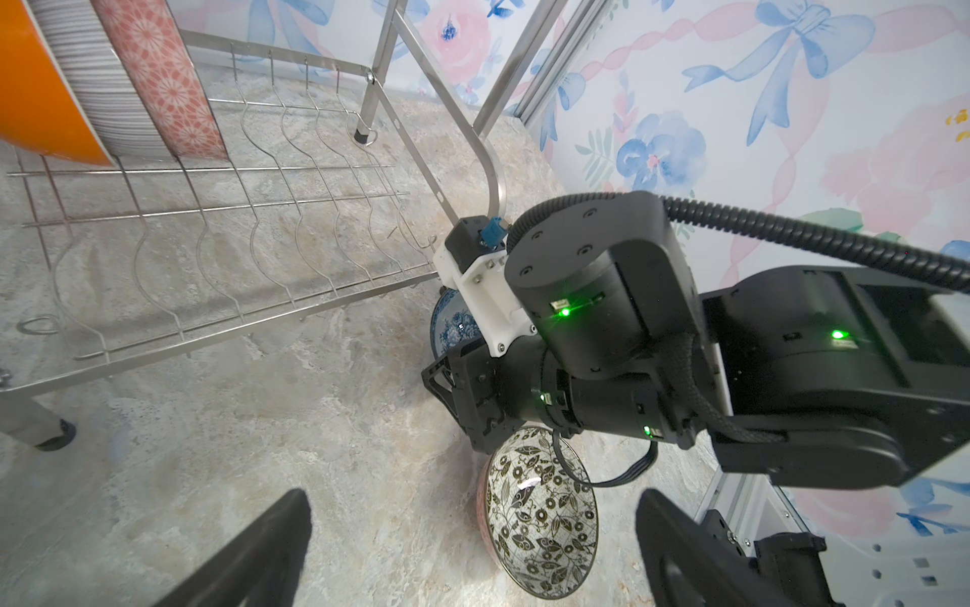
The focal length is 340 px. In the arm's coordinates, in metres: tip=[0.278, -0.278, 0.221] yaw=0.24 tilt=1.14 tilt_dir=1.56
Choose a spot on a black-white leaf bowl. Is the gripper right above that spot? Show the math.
Black-white leaf bowl: at (541, 517)
Where the gripper would land: (333, 543)
Offset right in the image ~ 0.182 m
Offset up in the image ~ 0.021 m
Image right, in the arm's axes = (cos(yaw), sin(yaw)) = (cos(0.24), sin(0.24)) = (0.971, 0.238)
Image up, in the arm's axes = (-sin(yaw), cos(yaw)) = (-0.238, 0.971)
Move = offset right * image right + offset up * image up = 0.182 * (0.971, 0.238) + 0.021 * (-0.238, 0.971) = (0.172, 0.064) m
New position = tip + move = (0.278, -0.278) + (0.172, 0.064) = (0.450, -0.214) m
Distance to move = sqrt(0.172**2 + 0.064**2) = 0.184 m
Lined up (within 0.02 m)? 0.184 >= 0.02, so no
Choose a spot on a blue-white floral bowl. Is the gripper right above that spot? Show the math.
Blue-white floral bowl: at (450, 325)
Where the gripper would land: (333, 543)
Offset right in the image ~ 0.068 m
Offset up in the image ~ 0.174 m
Image right, in the arm's axes = (cos(yaw), sin(yaw)) = (cos(0.24), sin(0.24)) = (0.971, 0.238)
Image up, in the arm's axes = (-sin(yaw), cos(yaw)) = (-0.238, 0.971)
Move = offset right * image right + offset up * image up = 0.068 * (0.971, 0.238) + 0.174 * (-0.238, 0.971) = (0.025, 0.185) m
New position = tip + move = (0.278, -0.278) + (0.025, 0.185) = (0.303, -0.093) m
Distance to move = sqrt(0.025**2 + 0.185**2) = 0.187 m
Lined up (within 0.02 m)? 0.187 >= 0.02, so no
